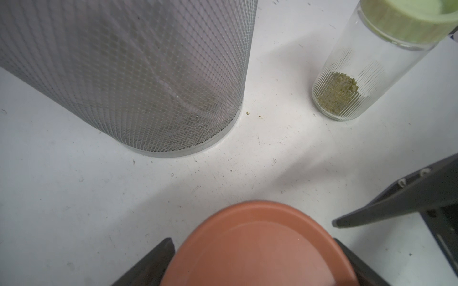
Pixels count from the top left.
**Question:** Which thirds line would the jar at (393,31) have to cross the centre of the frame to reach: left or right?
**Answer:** Left.

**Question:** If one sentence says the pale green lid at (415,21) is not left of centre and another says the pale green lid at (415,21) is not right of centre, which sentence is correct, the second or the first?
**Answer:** The first.

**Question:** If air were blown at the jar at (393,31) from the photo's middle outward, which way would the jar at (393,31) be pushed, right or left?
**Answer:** Right.

